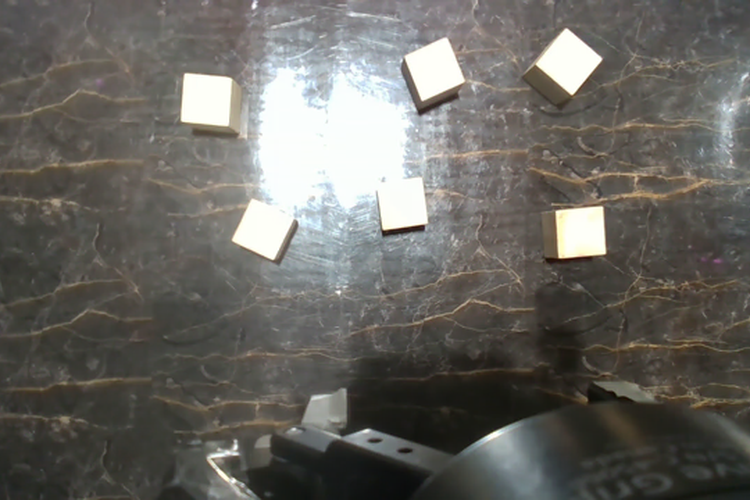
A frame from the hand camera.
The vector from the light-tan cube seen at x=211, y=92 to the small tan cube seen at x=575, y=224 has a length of 0.242 meters.
